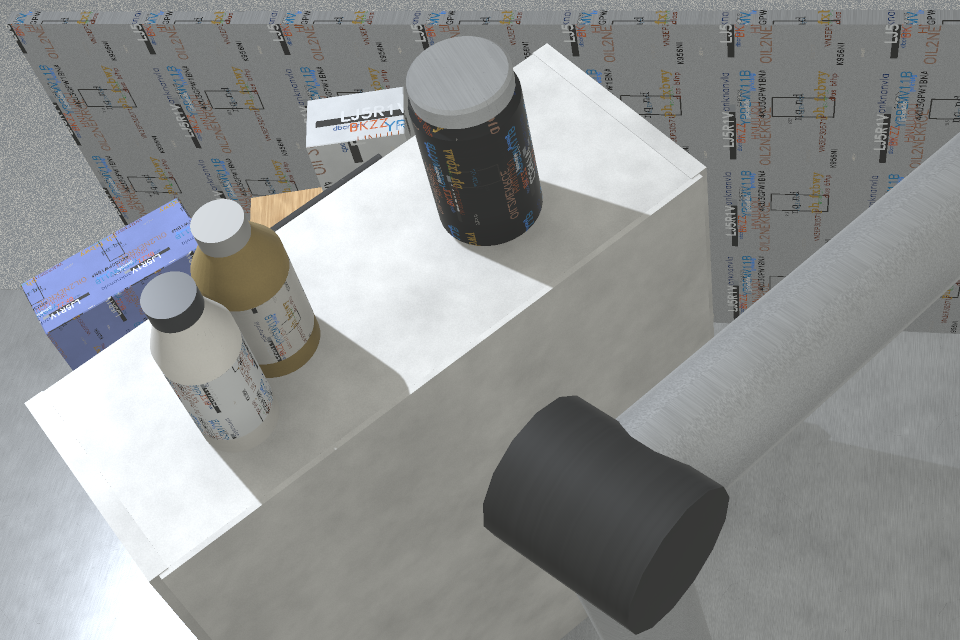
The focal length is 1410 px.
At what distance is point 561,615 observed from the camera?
116.4 cm

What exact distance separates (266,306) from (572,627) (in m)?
0.528

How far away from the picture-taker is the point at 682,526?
19.18 inches

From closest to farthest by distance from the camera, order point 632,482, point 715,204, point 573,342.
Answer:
point 632,482 → point 573,342 → point 715,204

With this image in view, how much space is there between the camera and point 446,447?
879mm

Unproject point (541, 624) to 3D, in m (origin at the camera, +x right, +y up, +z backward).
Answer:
(0.050, -0.248, -1.149)

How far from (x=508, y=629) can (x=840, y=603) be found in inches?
11.17

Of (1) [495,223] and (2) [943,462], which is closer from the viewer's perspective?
(1) [495,223]

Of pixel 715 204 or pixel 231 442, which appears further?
pixel 715 204

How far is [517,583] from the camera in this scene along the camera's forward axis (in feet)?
3.513

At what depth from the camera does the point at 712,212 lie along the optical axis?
1.681m

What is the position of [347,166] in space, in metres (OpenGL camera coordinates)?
(-0.126, 0.146, -1.342)

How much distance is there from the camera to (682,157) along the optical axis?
882 millimetres

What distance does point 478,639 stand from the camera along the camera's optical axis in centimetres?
108.9

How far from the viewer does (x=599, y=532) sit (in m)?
0.487

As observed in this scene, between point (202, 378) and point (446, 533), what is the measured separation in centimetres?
26.2

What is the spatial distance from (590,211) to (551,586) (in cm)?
36.9
